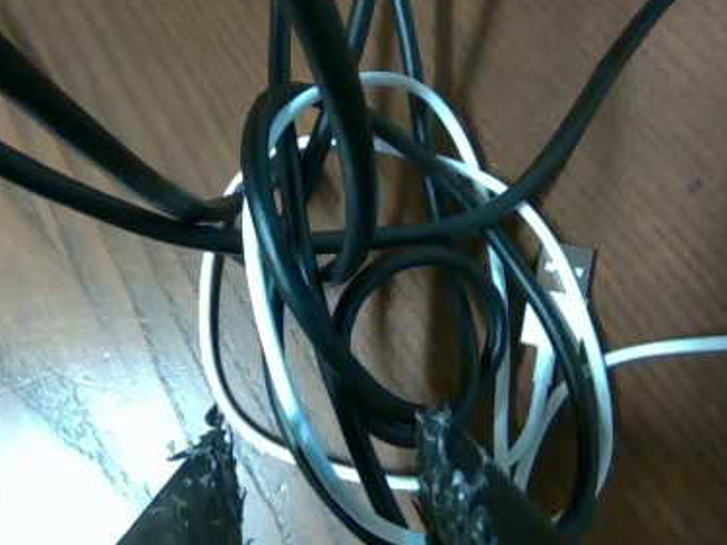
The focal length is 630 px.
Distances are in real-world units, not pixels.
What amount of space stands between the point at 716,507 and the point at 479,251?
76 millimetres

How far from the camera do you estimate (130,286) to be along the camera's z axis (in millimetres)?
164

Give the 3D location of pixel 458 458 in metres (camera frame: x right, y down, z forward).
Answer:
(0.011, 0.022, 0.077)

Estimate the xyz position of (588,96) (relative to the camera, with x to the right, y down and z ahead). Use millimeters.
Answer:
(57, -45, 165)

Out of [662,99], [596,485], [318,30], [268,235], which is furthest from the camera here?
[662,99]

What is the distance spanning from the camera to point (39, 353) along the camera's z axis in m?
0.161

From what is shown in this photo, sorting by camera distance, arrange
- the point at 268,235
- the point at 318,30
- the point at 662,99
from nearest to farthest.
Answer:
the point at 318,30 < the point at 268,235 < the point at 662,99

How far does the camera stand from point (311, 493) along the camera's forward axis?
151 millimetres

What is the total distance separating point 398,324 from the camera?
15.8 cm

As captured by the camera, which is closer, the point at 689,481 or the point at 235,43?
the point at 689,481

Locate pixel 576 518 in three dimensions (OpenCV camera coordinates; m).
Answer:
(0.045, 0.053, 0.140)

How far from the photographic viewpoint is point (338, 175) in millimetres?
167

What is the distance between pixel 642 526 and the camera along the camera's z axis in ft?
0.477

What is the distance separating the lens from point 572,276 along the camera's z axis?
0.498 feet

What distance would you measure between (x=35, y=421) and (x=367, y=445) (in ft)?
0.306

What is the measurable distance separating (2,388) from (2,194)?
55mm

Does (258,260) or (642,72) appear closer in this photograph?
(258,260)

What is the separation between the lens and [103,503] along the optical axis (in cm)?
15.3

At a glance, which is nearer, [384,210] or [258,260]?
[258,260]

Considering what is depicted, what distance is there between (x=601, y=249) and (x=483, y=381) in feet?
0.144

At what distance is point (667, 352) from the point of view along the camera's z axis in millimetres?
152

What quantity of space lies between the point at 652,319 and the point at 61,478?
151mm

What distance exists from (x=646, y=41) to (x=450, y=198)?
0.222 ft
